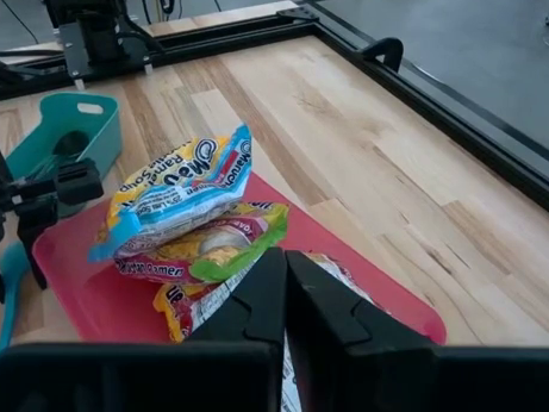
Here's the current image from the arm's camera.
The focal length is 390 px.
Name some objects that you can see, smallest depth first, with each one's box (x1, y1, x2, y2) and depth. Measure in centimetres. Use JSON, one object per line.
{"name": "ramen noodle packet", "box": [116, 202, 288, 285], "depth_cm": 27.1}
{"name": "ramen noodle packet", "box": [88, 124, 251, 262], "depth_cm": 27.8}
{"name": "red plastic tray", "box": [33, 174, 447, 343], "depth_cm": 33.2}
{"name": "teal plastic basket", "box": [6, 93, 123, 217], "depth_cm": 47.2}

